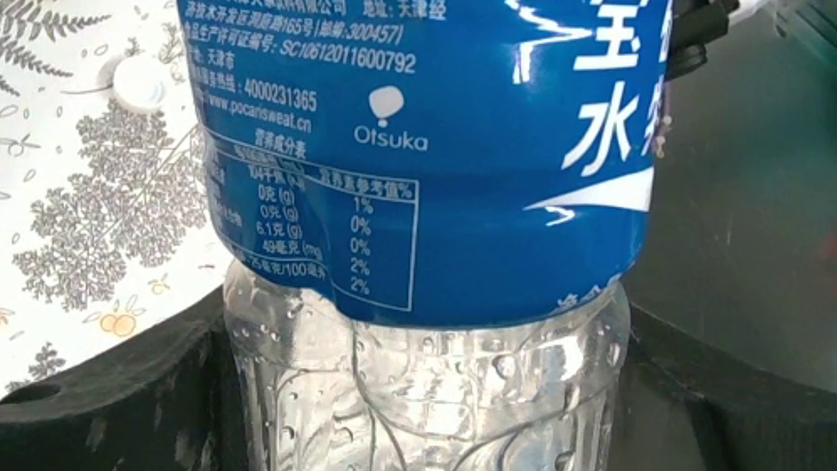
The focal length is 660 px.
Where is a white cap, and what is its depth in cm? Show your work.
Pixel: (142, 89)
Edge pixels: (113, 83), (165, 83)
Size in pixels = 165 - 113 = 52 px
True size ~ 2.8 cm
Distance = focal length * true size / size in pixels = 660 * 2.8 / 52 = 35.5 cm
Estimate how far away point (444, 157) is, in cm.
6.9
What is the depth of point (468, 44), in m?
0.07
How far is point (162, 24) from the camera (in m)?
0.39
